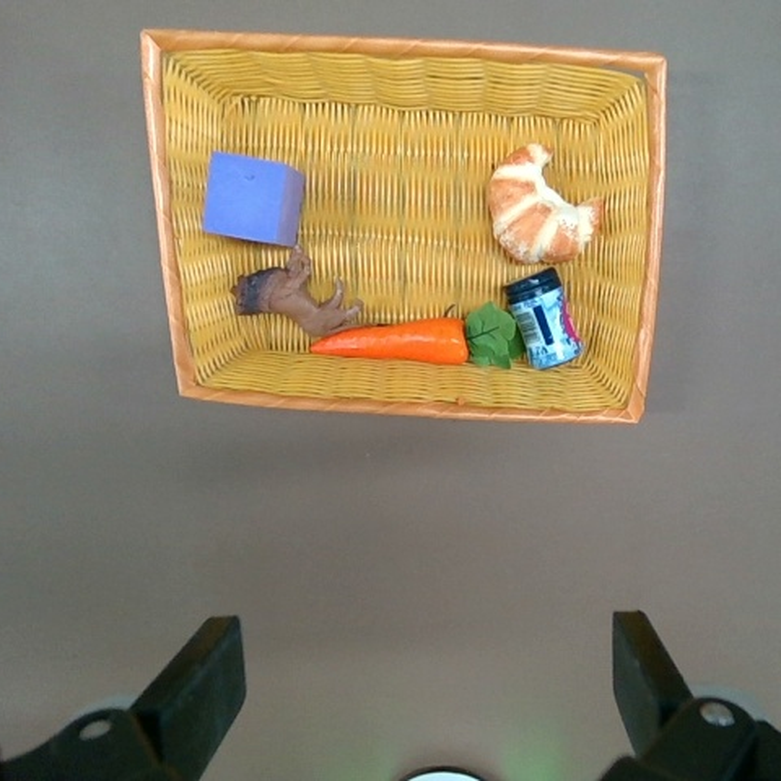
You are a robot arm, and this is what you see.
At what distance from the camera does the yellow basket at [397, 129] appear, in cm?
53.3

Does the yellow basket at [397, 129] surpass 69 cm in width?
No

